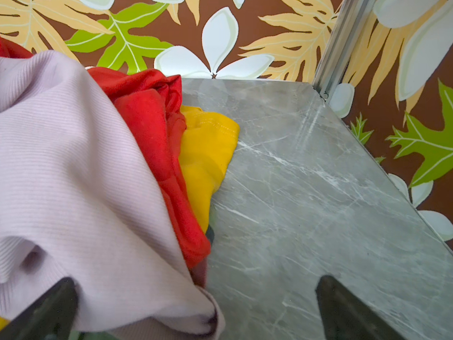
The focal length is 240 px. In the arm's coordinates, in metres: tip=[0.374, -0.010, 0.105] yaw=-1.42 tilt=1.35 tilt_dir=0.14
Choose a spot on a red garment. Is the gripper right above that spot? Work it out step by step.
Red garment: at (143, 94)
Going straight down, the gripper lands at: (188, 325)
Error right in the image ~ -0.041 m
Error up in the image ~ 0.149 m
Image right, in the arm's axes = (cos(yaw), sin(yaw)) = (cos(-1.42), sin(-1.42)) = (0.150, -0.989)
Image up, in the arm's axes = (-sin(yaw), cos(yaw)) = (0.989, 0.150)
Move = error right * image right + error up * image up = -0.041 * (0.150, -0.989) + 0.149 * (0.989, 0.150) = (0.141, 0.063) m
Target = tip + move = (0.374, -0.010) + (0.141, 0.063) = (0.515, 0.053) m
Length of the move = sqrt(0.141**2 + 0.063**2) = 0.154 m
Lined up (within 0.02 m)? 0.154 >= 0.02, so no
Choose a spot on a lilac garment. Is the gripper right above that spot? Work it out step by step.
Lilac garment: at (4, 189)
Going straight down, the gripper lands at: (188, 325)
Error right in the image ~ -0.073 m
Error up in the image ~ 0.023 m
Image right, in the arm's axes = (cos(yaw), sin(yaw)) = (cos(-1.42), sin(-1.42)) = (0.150, -0.989)
Image up, in the arm's axes = (-sin(yaw), cos(yaw)) = (0.989, 0.150)
Move = error right * image right + error up * image up = -0.073 * (0.150, -0.989) + 0.023 * (0.989, 0.150) = (0.012, 0.076) m
Target = tip + move = (0.374, -0.010) + (0.012, 0.076) = (0.386, 0.066) m
Length of the move = sqrt(0.012**2 + 0.076**2) = 0.077 m
Lined up (within 0.02 m)? 0.077 >= 0.02, so no
